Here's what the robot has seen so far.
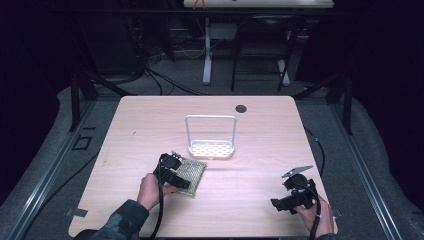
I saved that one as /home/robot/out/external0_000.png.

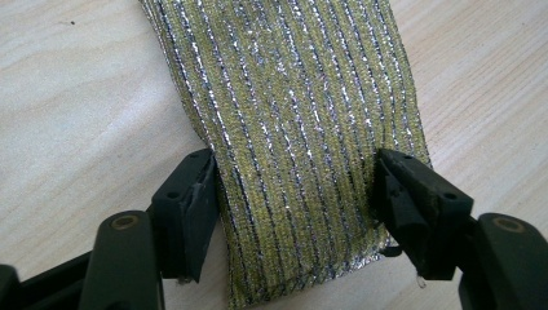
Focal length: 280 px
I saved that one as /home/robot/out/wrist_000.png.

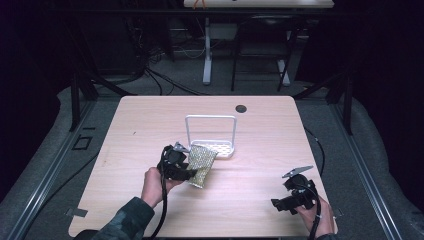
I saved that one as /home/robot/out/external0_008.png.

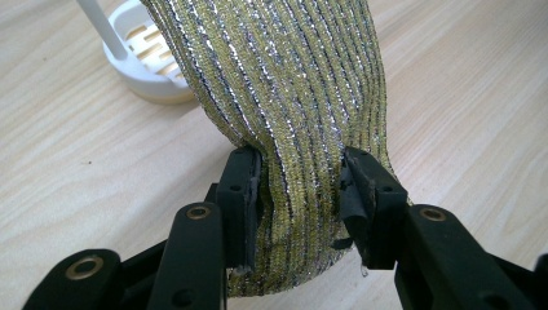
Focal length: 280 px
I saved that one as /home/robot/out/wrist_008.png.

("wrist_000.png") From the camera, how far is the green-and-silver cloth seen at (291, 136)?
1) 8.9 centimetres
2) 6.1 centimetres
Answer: 1
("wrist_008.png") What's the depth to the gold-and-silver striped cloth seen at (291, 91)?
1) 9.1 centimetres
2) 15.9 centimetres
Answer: 1
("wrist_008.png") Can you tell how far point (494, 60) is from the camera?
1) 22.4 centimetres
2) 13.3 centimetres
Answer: 1
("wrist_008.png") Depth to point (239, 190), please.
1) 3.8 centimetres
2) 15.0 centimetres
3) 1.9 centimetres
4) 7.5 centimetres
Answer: 4
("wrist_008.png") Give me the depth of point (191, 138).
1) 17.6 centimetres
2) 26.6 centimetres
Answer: 1
